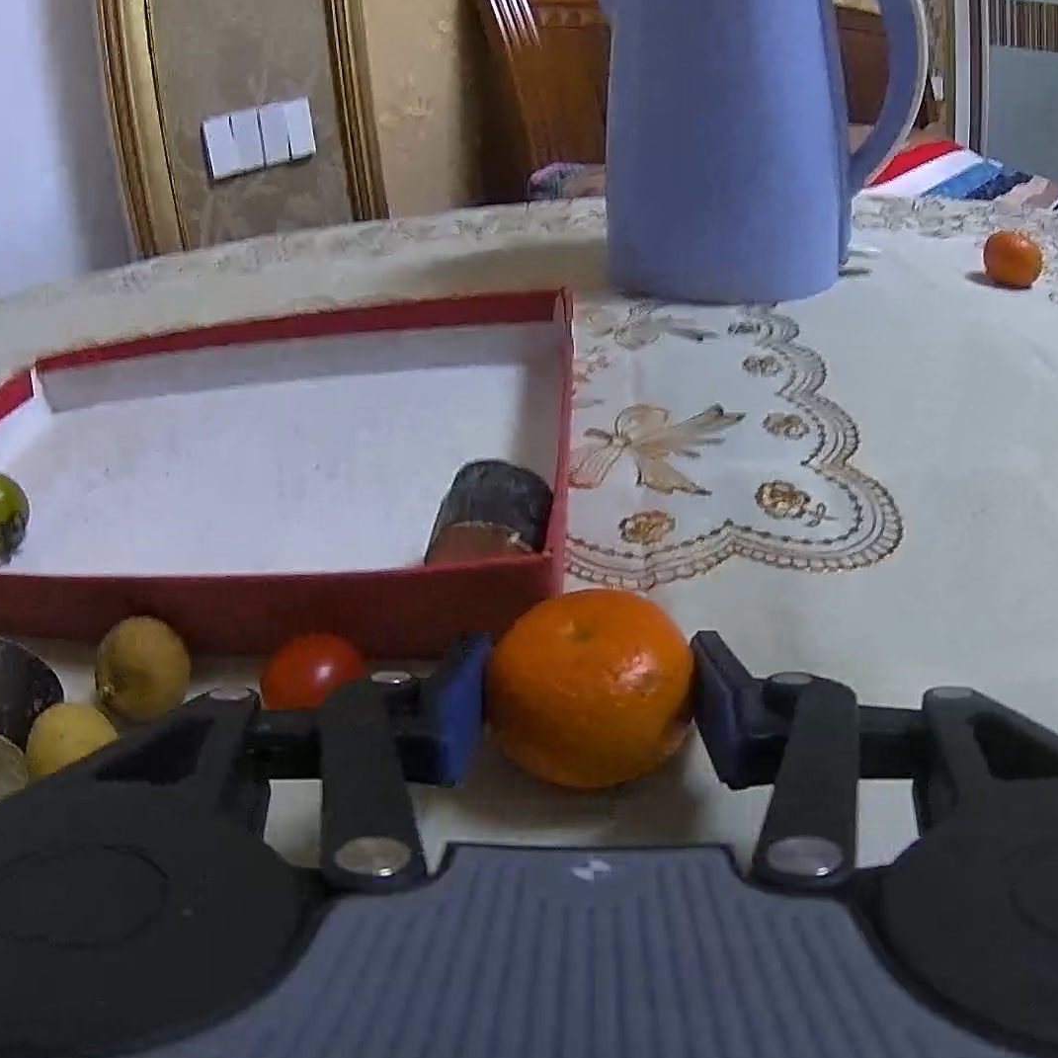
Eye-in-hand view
If a pointer moved straight across the picture from right to left, would it pass the mandarin located at [591, 688] before the red tomato located at [312, 671]? Answer in JSON.
Answer: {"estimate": "yes"}
To slide the red tomato located at [312, 671] until it touches the kettle, which way, right or left, must the red tomato located at [312, 671] be pushed as seen in the image? Answer in JSON.
Answer: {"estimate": "right"}
If you cropped rows off the bottom of the photo one at a time, which of the kettle or the mandarin located at [591, 688] would disappear first? Answer in JSON.
Answer: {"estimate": "the mandarin"}
Splitting the image down the middle and listing items per half, on which half's list, right or left, does the kettle not appear? Answer in JSON.
Answer: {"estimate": "left"}
If the camera's far clipping plane were pulled steadily inward, which of the mandarin located at [591, 688] or the kettle would get clipped first? Answer in JSON.
Answer: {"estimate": "the kettle"}
